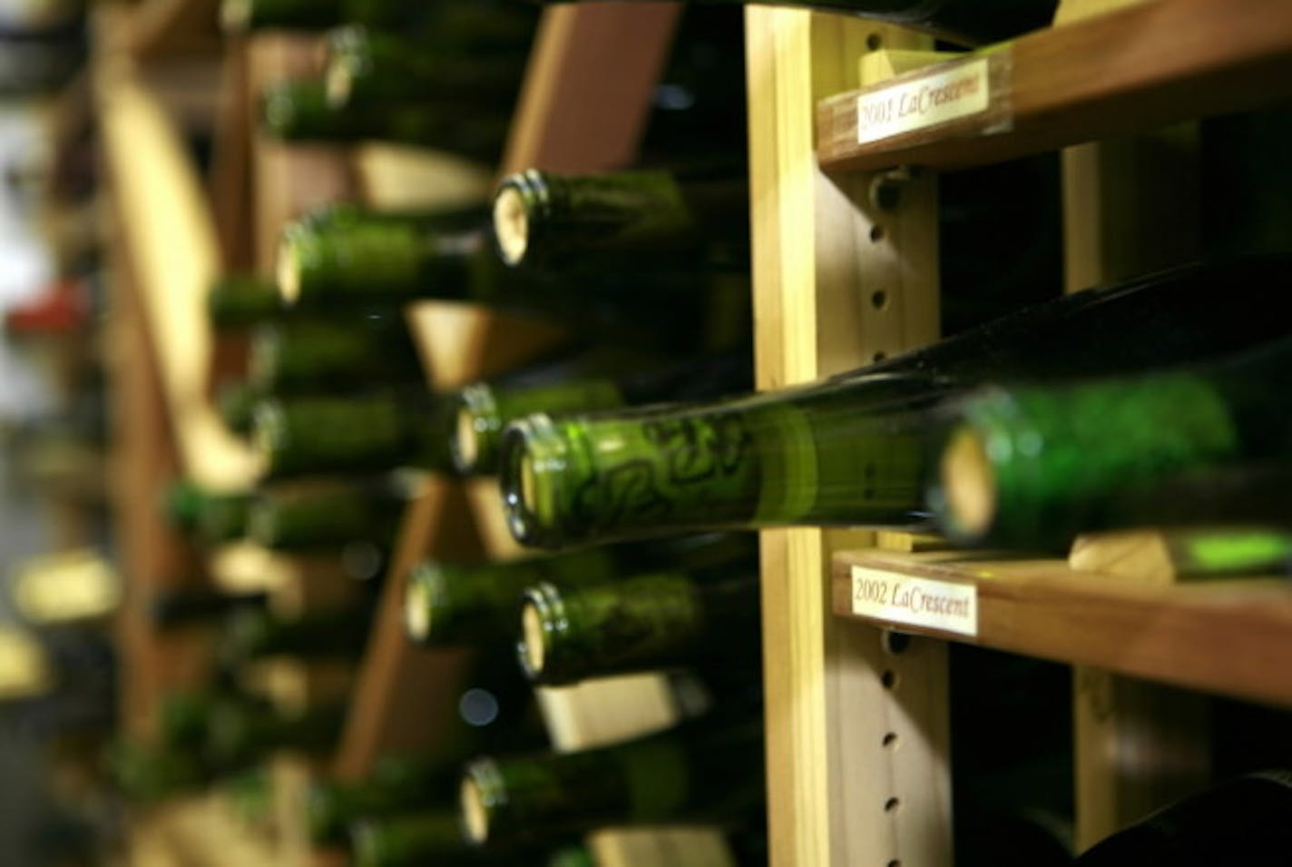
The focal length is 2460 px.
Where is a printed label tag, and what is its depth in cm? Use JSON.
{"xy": [915, 601], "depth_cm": 58.5}
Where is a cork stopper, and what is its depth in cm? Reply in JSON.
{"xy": [969, 484], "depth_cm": 48.8}
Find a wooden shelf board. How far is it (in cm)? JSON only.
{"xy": [399, 665], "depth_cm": 94.4}
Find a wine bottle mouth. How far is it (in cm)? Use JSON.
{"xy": [533, 479], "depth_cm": 56.6}
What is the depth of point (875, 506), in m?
0.598
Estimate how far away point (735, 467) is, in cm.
57.3
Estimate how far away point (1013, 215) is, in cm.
73.6
